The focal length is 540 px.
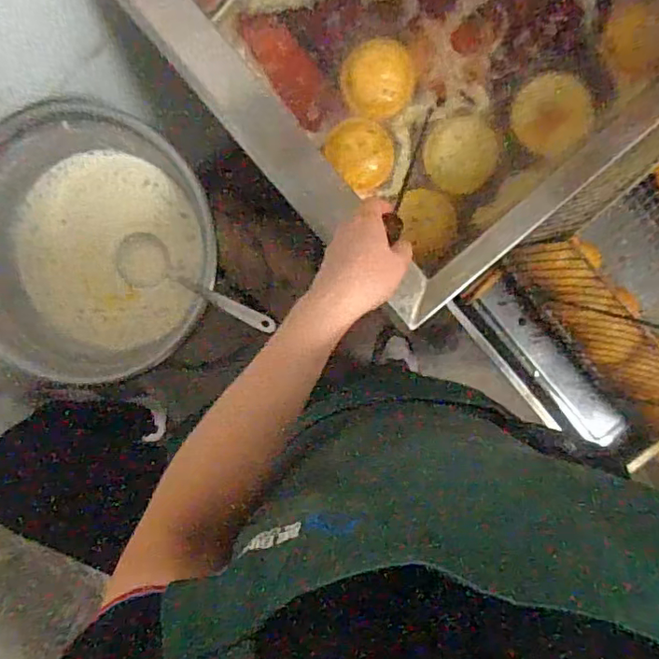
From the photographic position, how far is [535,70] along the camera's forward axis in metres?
0.639

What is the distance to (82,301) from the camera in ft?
2.313

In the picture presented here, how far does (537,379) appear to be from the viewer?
0.813 m

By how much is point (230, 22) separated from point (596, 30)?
0.400 m

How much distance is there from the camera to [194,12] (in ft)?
1.700

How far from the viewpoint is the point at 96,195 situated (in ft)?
2.296

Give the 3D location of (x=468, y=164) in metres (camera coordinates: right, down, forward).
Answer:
(0.158, -0.185, 0.647)

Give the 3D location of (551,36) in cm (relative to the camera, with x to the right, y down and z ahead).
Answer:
(24.2, -31.7, 63.5)

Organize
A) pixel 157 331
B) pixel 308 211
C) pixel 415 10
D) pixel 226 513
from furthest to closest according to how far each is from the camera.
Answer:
pixel 157 331, pixel 415 10, pixel 308 211, pixel 226 513

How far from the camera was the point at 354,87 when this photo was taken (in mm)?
631

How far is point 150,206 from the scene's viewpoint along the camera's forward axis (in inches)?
27.53

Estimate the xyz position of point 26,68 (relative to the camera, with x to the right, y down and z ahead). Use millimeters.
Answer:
(-340, -288, 624)

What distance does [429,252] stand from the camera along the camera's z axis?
650mm

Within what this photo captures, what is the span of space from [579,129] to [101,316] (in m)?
0.618

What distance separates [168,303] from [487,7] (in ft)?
1.642

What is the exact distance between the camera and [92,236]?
0.703 metres

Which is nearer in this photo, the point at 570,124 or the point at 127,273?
the point at 570,124

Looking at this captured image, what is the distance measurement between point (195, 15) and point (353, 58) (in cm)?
19.0

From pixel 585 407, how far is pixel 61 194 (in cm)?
78.3

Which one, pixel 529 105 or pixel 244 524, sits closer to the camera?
pixel 244 524

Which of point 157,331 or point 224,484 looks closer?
point 224,484

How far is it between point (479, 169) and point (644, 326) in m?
0.327

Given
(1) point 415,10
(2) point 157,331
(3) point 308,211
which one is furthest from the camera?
(2) point 157,331
